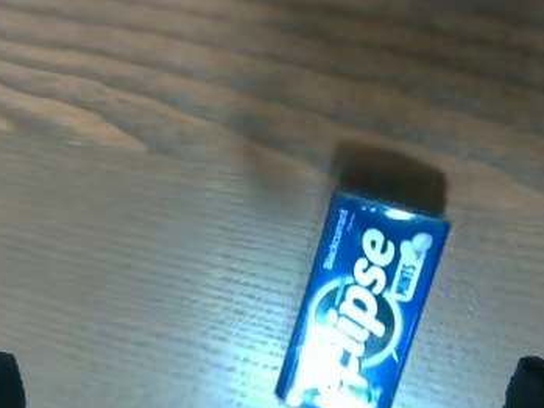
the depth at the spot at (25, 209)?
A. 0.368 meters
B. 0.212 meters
B.
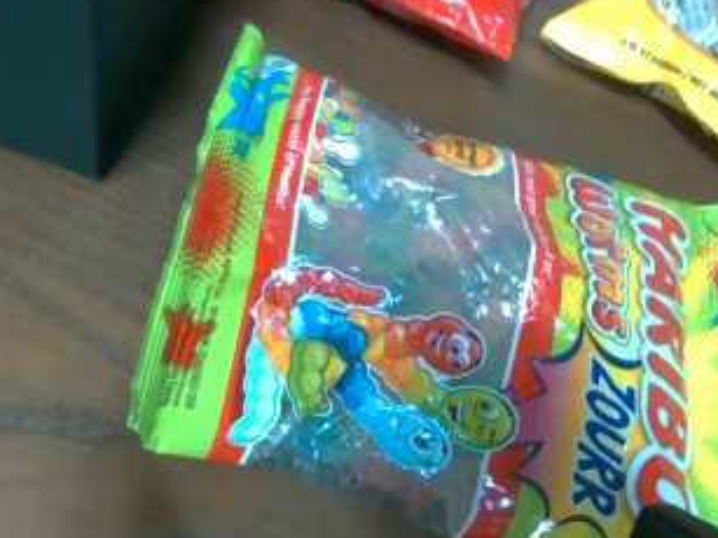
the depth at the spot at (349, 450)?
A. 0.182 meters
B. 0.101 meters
A.
